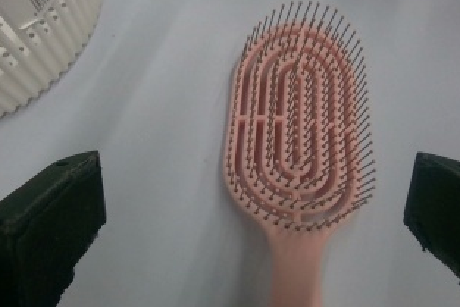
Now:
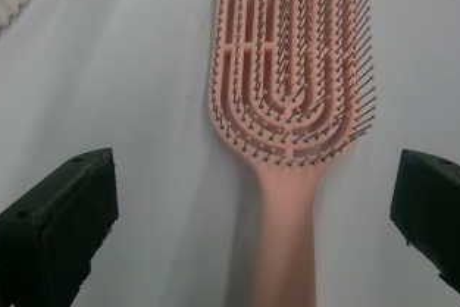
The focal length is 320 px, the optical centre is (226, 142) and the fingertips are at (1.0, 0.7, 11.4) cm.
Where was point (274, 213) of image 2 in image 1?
[283, 273]
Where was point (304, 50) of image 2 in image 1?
[311, 125]
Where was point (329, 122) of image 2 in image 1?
[334, 191]
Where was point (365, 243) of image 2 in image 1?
out of view
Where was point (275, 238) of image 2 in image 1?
[284, 295]
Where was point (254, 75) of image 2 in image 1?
[266, 144]
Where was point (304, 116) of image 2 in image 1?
[311, 184]
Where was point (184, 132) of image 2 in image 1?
[200, 194]
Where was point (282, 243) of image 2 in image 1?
[291, 300]
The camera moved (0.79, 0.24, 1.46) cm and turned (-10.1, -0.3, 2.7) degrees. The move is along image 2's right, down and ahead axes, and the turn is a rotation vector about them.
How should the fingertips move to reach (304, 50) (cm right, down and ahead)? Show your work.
Match in image 1: (311, 125)
Lens distortion: small
Without the rotation = (311, 125) rotated by (10.1, 0.3, -2.7) degrees = (313, 63)
Shift in y = 63 - 50 = 13 px
Pixels from centre = 63 - 142 = -79 px
Depth = (focal length × move down - pixels from centre × move ahead) / shift = (320 × 0.24 - (-79) × 1.46) / 13 = (76.8 - (-115.34)) / 13 = 192.14 / 13 = 14.8 cm
Right of the camera = (x - centre x) × depth / focal length = (304 - 226) × 14.8 / 320 = 3.6 cm
Down from the camera = (y - centre y) × depth / focal length = (50 - 142) × 14.8 / 320 = -4.3 cm
Offset = (right, down, depth) - fingertips = (3.6, -4.3, 14.8) - (1.0, 0.7, 11.4) = (2.6, -5.0, 3.4) cm
Would the fingertips close on that exact spot? no
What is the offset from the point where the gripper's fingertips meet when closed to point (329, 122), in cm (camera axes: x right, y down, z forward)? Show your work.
Match in image 1: (334, 191)
Lens distortion: small
Without the rotation = (334, 191) rotated by (10.1, 0.3, -2.7) degrees = (336, 129)
Shift in x = 336 - 329 = 7 px, too small to triangulate
Estimated depth ≈ 14.1 cm
Right of the camera = (x - centre x) × depth / focal length = (329 - 226) × 14.1 / 320 = 4.5 cm
Down from the camera = (y - centre y) × depth / focal length = (122 - 142) × 14.1 / 320 = -0.9 cm
Offset = (right, down, depth) - fingertips = (4.5, -0.9, 14.1) - (1.0, 0.7, 11.4) = (3.5, -1.6, 2.7) cm
Would the fingertips close on that exact spot? no
